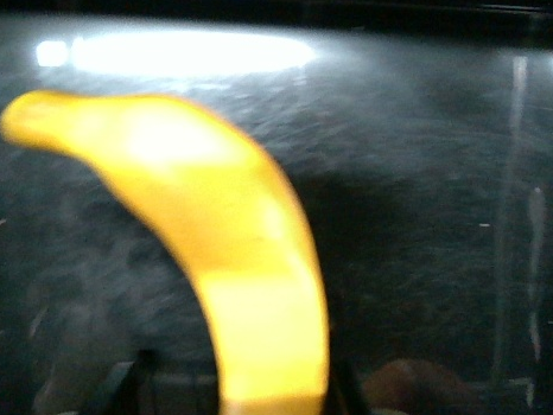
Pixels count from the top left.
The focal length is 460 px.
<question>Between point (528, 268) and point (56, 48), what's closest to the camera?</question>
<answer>point (56, 48)</answer>
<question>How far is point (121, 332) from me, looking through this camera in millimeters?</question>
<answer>approximately 160 millimeters</answer>
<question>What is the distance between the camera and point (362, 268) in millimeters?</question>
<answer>approximately 161 millimeters</answer>
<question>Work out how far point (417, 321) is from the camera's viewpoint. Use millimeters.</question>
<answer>approximately 166 millimeters</answer>
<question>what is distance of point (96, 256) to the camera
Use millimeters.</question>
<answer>approximately 154 millimeters</answer>
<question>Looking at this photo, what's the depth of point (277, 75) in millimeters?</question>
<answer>approximately 146 millimeters</answer>
